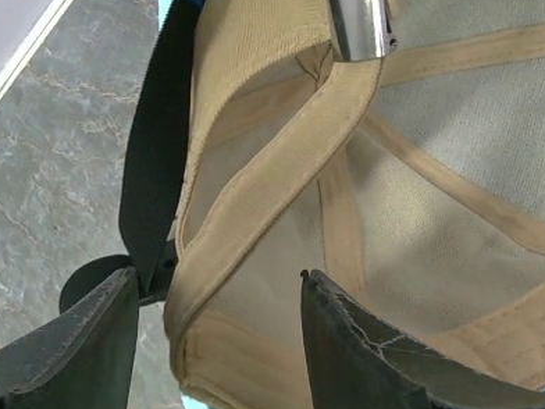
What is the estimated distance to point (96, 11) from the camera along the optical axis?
0.35m

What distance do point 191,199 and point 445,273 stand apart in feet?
0.36

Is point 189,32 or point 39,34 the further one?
point 39,34

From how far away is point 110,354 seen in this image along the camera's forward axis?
10.6cm

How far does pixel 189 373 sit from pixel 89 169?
22.1 centimetres

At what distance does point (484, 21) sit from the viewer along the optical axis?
0.22 metres

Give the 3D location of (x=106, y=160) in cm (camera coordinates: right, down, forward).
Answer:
(-10.1, -2.6, 32.3)

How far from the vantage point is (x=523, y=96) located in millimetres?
222

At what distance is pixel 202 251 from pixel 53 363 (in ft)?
0.19

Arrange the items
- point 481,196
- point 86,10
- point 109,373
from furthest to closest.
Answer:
point 86,10
point 481,196
point 109,373

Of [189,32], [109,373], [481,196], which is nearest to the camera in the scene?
[109,373]

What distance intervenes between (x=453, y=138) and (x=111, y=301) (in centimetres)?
16.6

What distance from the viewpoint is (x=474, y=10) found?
221 millimetres

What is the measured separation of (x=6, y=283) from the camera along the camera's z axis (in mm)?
343

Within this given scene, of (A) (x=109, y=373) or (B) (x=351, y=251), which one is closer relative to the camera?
(A) (x=109, y=373)

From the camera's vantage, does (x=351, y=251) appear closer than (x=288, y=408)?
No

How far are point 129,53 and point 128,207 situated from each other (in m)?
0.20

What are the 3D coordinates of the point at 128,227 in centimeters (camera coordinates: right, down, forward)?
(-4.4, 0.7, 16.4)

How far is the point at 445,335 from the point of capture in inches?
7.04

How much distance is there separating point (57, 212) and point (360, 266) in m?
0.20

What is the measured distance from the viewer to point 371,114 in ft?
0.79

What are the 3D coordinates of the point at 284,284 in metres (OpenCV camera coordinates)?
(0.004, 0.027, 0.186)

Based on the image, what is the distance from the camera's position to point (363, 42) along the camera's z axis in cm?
13.3
